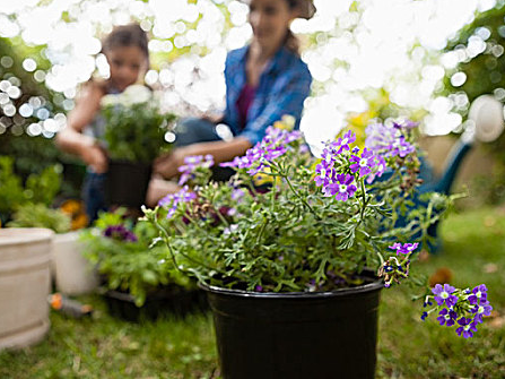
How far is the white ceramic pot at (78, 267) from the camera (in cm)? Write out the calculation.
Edges: (75, 231), (75, 295)
Physical size ≈ 30.0 cm
Apparent size = 295 - 231 = 64 px
Focal length ≈ 460 px
Distance from the camera = focal length × physical size / apparent size = 460 × 30.0 / 64 = 215.6 cm
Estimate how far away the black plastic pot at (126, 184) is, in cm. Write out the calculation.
Edges: (129, 160), (129, 208)
Physical size ≈ 20.8 cm
Apparent size = 208 - 160 = 48 px
Distance from the camera = focal length × physical size / apparent size = 460 × 20.8 / 48 = 199.3 cm
